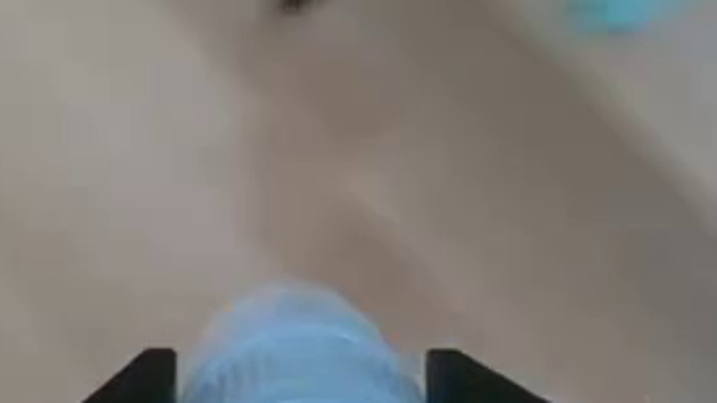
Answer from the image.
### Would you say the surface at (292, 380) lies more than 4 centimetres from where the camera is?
Yes

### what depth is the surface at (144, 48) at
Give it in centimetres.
39.1 centimetres

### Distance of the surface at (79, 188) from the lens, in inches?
14.8 inches

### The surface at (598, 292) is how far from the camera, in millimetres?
402 millimetres

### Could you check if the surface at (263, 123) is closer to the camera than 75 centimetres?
Yes

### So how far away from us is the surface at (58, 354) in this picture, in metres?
0.362 metres

